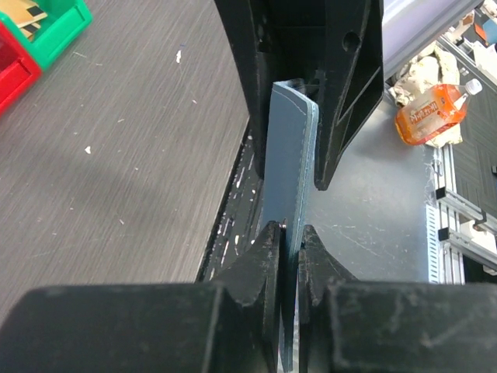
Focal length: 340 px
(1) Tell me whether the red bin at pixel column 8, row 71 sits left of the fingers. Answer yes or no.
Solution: yes
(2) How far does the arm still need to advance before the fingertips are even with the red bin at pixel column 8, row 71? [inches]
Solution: 10 inches
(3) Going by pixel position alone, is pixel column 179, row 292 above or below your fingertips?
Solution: below
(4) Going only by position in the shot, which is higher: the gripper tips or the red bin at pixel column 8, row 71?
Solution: the red bin at pixel column 8, row 71
